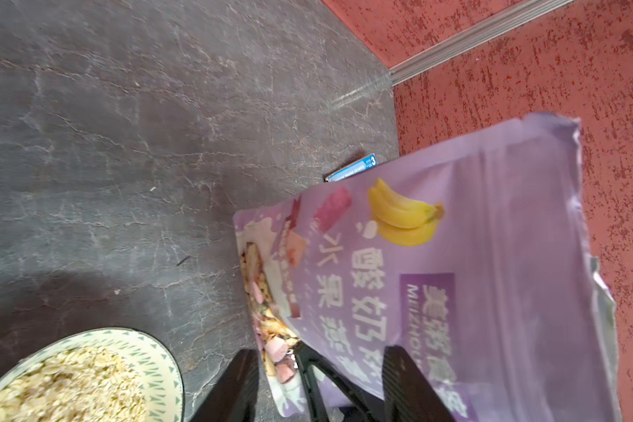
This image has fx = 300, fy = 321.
Input: the bowl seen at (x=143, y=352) less than 3 inches from the end effector fingertips
(yes/no)
Output: No.
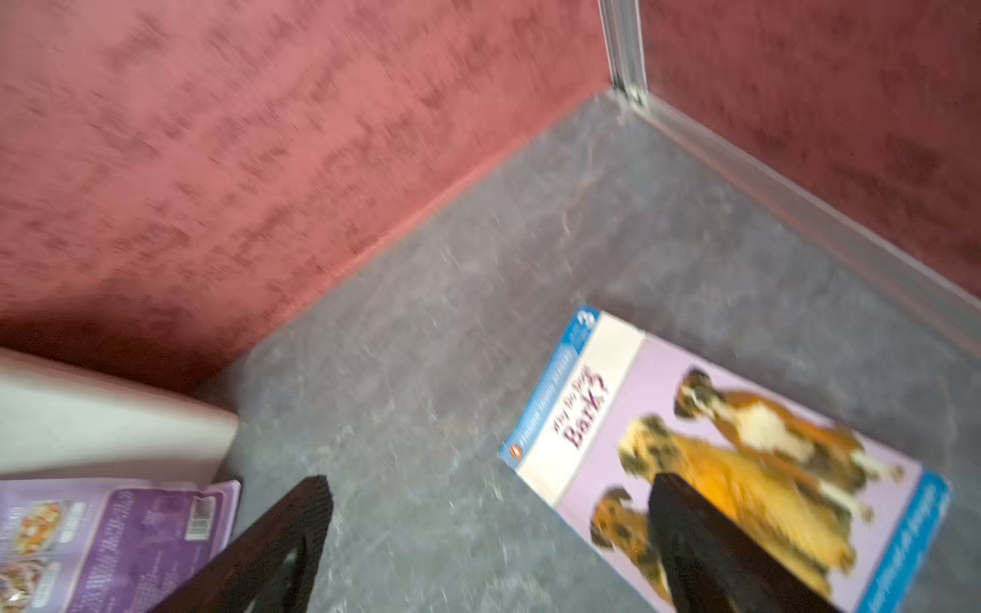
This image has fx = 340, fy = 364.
Input: the dog book less than 6 inches from the end effector fingertips
(yes/no)
Output: No.
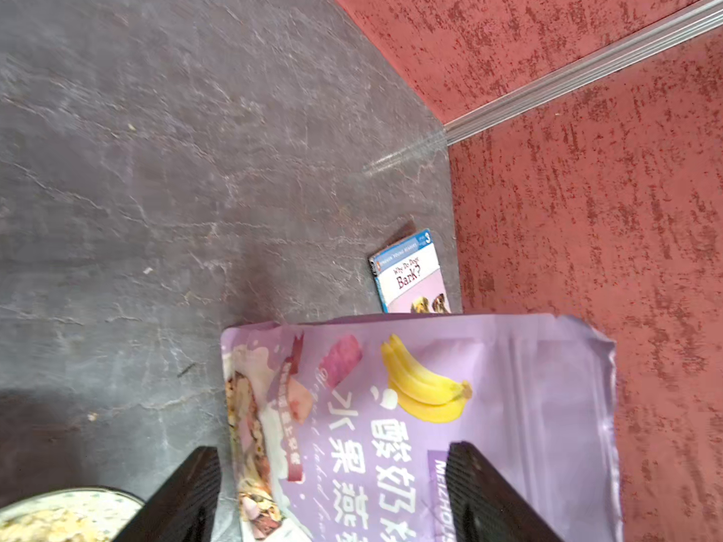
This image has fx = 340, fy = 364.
Input: the book less than 9.3 inches from the end effector fingertips
(yes/no)
Output: No.
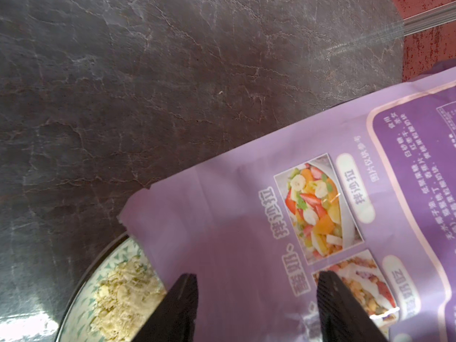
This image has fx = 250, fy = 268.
Input: the lilac-purple soft stand-up pouch less than 4 inches from the end effector fingertips
(yes/no)
Output: Yes.
